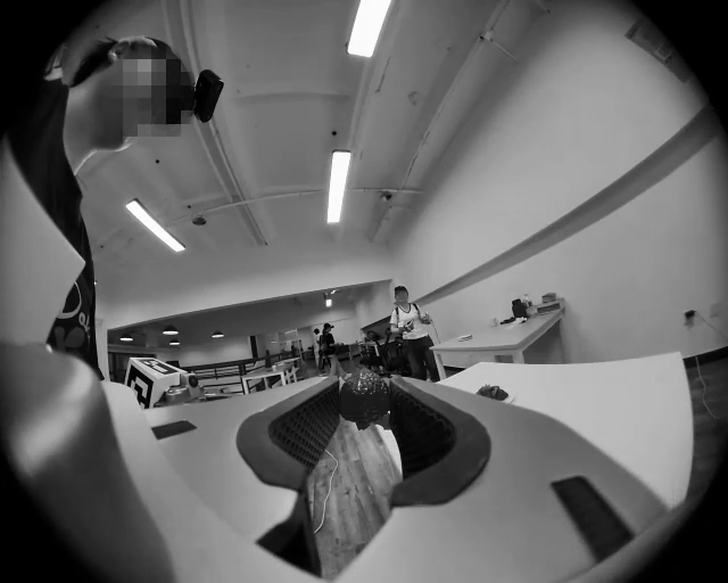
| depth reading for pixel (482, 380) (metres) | 0.54 |
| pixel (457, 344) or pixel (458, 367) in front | pixel (457, 344) |
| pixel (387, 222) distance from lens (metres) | 3.43 |
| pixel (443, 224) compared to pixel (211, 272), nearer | pixel (443, 224) |
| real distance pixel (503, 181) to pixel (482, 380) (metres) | 1.92 |
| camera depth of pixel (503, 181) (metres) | 1.31 |
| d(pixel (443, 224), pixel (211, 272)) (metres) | 4.45 |
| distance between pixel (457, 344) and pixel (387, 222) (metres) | 2.78 |
